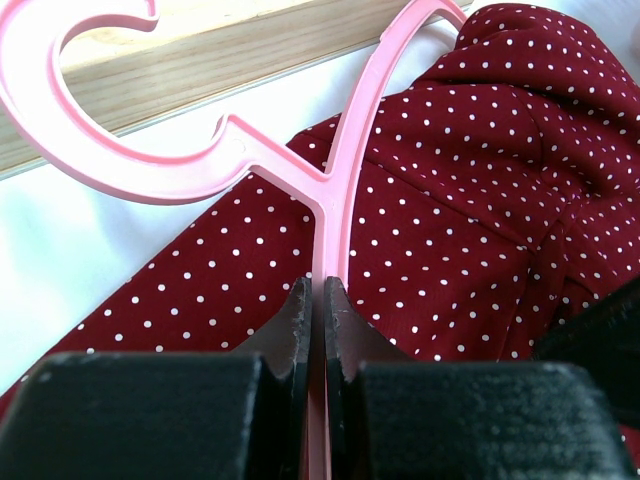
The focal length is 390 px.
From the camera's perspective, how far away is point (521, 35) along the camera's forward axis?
219 millimetres

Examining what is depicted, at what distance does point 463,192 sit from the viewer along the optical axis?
20.4 cm

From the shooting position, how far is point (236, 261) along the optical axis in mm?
186

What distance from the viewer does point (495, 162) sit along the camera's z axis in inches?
8.39

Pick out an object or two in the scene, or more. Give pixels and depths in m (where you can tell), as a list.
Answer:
- red dotted skirt (450, 200): 0.199 m
- pink hanger (325, 200)

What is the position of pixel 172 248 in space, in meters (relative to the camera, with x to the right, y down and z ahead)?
(-0.072, 0.005, 0.194)

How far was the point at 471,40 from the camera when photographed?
0.780ft

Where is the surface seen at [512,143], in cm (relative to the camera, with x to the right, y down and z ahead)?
(10.4, -5.1, 20.9)

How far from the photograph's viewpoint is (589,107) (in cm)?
22.4

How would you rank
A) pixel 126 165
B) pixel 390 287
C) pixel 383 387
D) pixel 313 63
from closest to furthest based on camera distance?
pixel 383 387, pixel 126 165, pixel 390 287, pixel 313 63

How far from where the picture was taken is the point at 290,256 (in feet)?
0.608

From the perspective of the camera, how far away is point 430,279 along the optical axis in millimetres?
181

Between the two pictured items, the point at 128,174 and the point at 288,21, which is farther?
the point at 288,21

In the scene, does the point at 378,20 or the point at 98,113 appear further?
the point at 378,20

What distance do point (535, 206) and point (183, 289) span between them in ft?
0.610

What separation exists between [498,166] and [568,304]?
0.260ft

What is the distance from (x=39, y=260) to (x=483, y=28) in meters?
0.275

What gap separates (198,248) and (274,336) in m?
0.117
